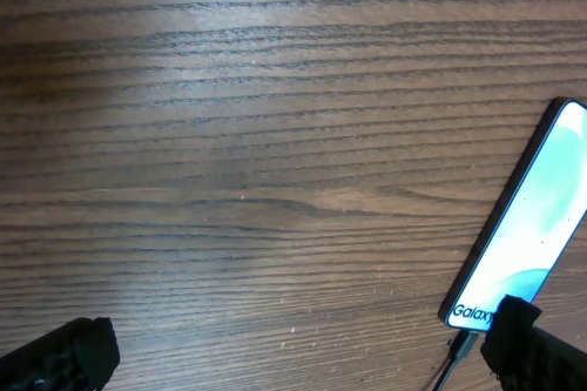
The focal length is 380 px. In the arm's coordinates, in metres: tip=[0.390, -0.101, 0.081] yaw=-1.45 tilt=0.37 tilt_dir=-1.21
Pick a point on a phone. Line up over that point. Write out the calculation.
Phone: pixel (577, 143)
Where the gripper would land: (216, 212)
Gap right in the image ~ 0.218 m
Gap up in the image ~ 0.020 m
Image right, in the arm's axes = (cos(yaw), sin(yaw)) = (cos(-1.45), sin(-1.45)) = (0.121, -0.993)
Image up, in the arm's axes = (-sin(yaw), cos(yaw)) = (0.993, 0.121)
Move = gap right * image right + gap up * image up = 0.218 * (0.121, -0.993) + 0.020 * (0.993, 0.121) = (0.046, -0.214) m
Target = tip + move = (0.390, -0.101) + (0.046, -0.214) = (0.436, -0.315) m
Distance to move = sqrt(0.046**2 + (-0.214)**2) = 0.219 m
Lined up to begin with (within 0.02 m)? 0.219 >= 0.02, so no
